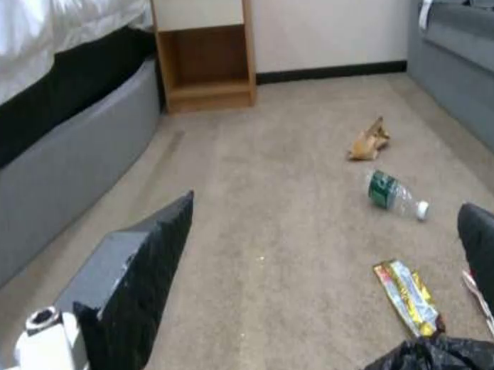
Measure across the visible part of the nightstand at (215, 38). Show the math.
True span ≈ 41.5 cm
Edges: (157, 43), (252, 36)
Span in pixels = √((252 - 157)² + (43 - 36)²) = 95 px
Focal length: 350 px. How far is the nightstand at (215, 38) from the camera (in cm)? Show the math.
Distance from the camera = focal length × true span / span in pixels = 350 × 41.5 / 95 = 152.9 cm
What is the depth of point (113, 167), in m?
1.085
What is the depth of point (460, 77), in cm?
126.5
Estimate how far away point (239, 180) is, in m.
1.066
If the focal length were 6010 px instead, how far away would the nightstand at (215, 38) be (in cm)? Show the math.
Distance from the camera = focal length × true span / span in pixels = 6010 × 41.5 / 95 = 2625.4 cm
